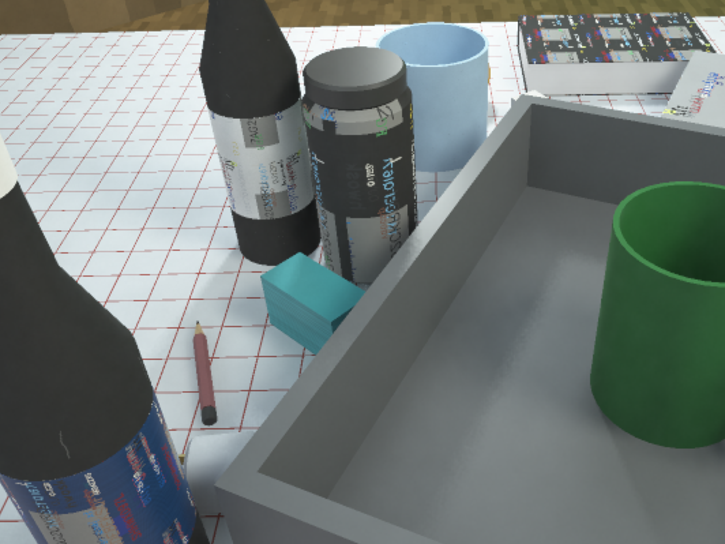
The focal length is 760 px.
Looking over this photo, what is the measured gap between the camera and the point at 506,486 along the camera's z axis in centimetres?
38.3

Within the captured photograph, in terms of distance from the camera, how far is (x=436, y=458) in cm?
40.1

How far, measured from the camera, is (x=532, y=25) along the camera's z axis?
778 mm

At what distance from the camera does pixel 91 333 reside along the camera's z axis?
0.265 metres

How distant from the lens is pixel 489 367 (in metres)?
0.448

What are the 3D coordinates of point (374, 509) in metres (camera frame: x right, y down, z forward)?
(0.006, 0.118, 0.381)

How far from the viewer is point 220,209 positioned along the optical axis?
61.1cm

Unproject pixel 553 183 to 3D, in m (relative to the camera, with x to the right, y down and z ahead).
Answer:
(0.150, -0.069, 0.584)

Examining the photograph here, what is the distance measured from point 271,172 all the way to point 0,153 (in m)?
0.279

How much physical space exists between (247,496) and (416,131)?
0.374m

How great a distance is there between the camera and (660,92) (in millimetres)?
712

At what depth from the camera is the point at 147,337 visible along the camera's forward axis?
1.642 ft

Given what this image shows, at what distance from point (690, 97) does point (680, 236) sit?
25.0 centimetres
